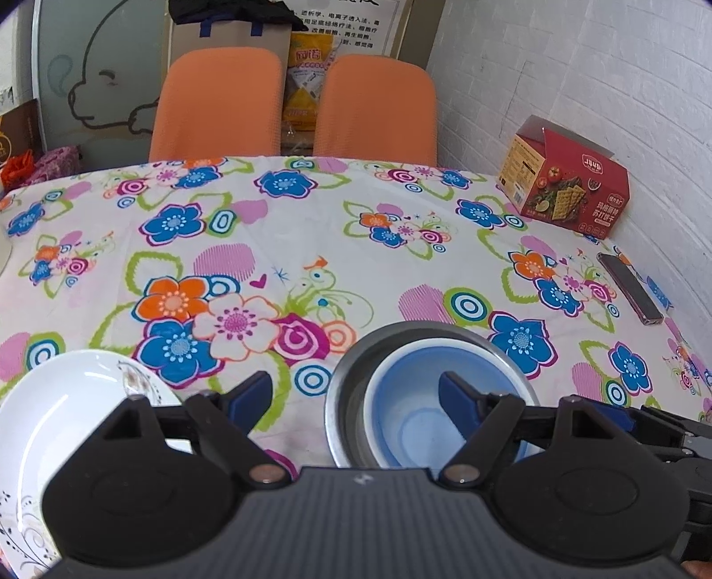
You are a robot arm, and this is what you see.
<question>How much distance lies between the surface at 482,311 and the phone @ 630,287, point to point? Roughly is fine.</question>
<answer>13 in</answer>
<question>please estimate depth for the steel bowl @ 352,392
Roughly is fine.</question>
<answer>7 in</answer>
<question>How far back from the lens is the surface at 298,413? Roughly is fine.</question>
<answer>8 in</answer>
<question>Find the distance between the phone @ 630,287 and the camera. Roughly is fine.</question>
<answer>17 in</answer>
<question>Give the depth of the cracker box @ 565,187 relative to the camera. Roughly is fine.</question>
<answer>18 in</answer>
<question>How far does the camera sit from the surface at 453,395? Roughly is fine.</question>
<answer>5 in</answer>
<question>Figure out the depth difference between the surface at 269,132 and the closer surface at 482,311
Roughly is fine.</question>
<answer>17 in</answer>
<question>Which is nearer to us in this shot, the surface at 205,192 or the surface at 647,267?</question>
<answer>The surface at 205,192</answer>
